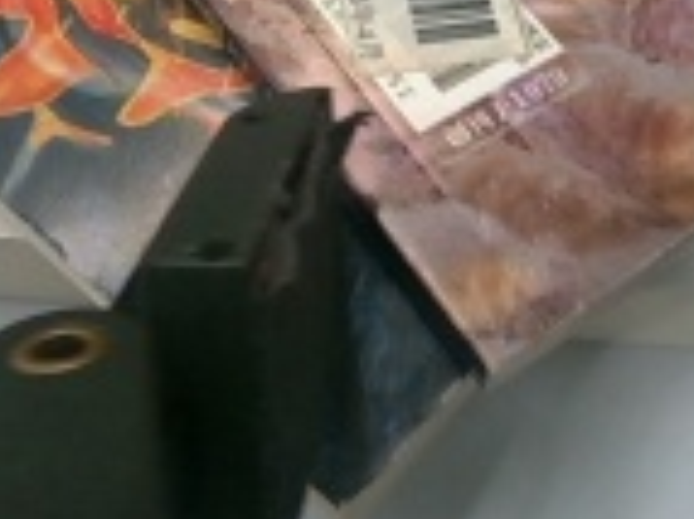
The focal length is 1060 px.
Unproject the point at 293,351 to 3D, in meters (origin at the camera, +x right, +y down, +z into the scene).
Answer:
(-0.004, 0.007, 0.082)

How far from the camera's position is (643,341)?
132mm

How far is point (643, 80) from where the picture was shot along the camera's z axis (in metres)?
0.11

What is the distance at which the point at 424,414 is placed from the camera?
10.3cm

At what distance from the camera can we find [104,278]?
110mm

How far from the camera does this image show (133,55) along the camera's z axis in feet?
0.40

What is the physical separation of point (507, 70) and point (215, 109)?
33 millimetres

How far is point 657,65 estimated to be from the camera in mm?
114

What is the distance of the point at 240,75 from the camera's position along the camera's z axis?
0.395 feet

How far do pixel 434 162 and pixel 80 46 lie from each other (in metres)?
0.04

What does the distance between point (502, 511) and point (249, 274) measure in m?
0.06

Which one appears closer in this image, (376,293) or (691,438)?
(376,293)

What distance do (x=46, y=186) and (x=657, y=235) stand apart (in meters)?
0.06

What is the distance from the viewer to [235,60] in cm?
12.1

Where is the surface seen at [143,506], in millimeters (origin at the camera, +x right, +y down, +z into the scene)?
(-11, 14, 61)

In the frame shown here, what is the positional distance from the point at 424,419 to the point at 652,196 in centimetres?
3.4

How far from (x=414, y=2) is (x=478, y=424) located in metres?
0.05

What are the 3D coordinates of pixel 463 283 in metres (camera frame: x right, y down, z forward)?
(0.012, 0.002, 0.106)

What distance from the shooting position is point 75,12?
12.4 cm

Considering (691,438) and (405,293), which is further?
(691,438)
